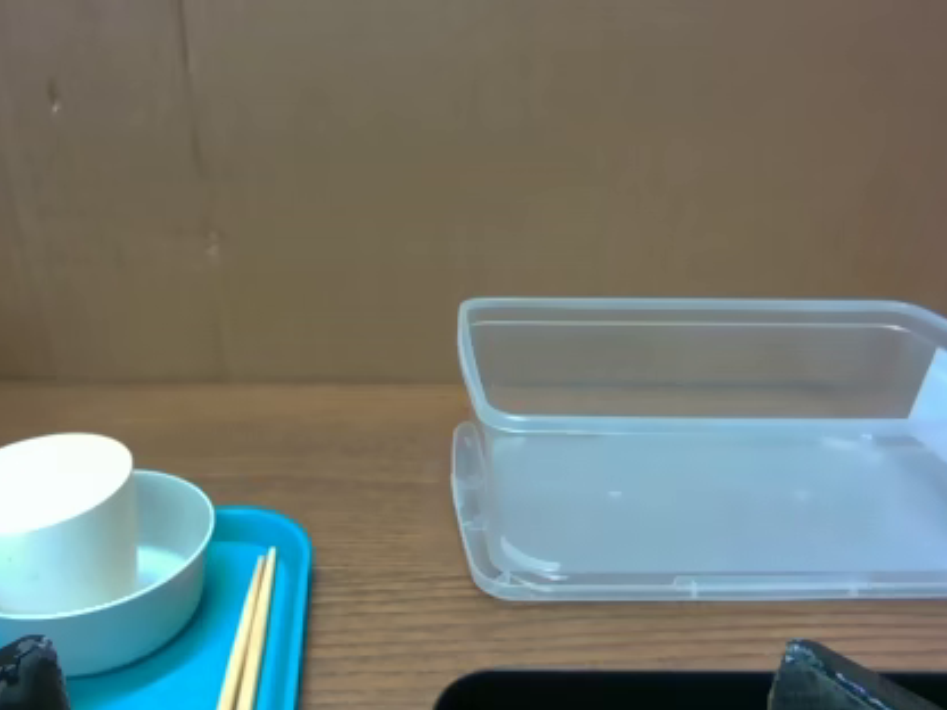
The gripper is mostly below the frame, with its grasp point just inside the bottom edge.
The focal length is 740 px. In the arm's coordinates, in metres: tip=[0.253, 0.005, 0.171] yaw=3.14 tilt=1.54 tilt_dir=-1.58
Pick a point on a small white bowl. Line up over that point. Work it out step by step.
Small white bowl: pixel (114, 633)
Spot straight below the gripper: below the picture
Error right in the picture ≈ -0.131 m
Error up in the picture ≈ 0.175 m
Picture right, in the arm's axes = (cos(yaw), sin(yaw)) = (cos(3.14), sin(3.14)) = (-1.000, 0.002)
Picture up, in the arm's axes = (-sin(yaw), cos(yaw)) = (-0.002, -1.000)
Move = error right * picture right + error up * picture up = -0.131 * (-1.000, 0.002) + 0.175 * (-0.002, -1.000) = (0.131, -0.175) m
New position = tip + move = (0.253, 0.005) + (0.131, -0.175) = (0.384, -0.170) m
Distance to move = sqrt(0.131^2 + (-0.175)^2) = 0.219 m
Lined up to begin with (within 0.02 m)? 0.219 >= 0.02, so no
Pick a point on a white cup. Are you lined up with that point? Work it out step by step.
White cup: pixel (39, 501)
Spot straight below the gripper: below the picture
Error right in the picture ≈ -0.160 m
Error up in the picture ≈ 0.193 m
Picture right, in the arm's axes = (cos(yaw), sin(yaw)) = (cos(3.14), sin(3.14)) = (-1.000, 0.002)
Picture up, in the arm's axes = (-sin(yaw), cos(yaw)) = (-0.002, -1.000)
Move = error right * picture right + error up * picture up = -0.160 * (-1.000, 0.002) + 0.193 * (-0.002, -1.000) = (0.160, -0.193) m
New position = tip + move = (0.253, 0.005) + (0.160, -0.193) = (0.413, -0.188) m
Distance to move = sqrt(0.160^2 + (-0.193)^2) = 0.251 m
Lined up (within 0.02 m)? 0.251 >= 0.02, so no
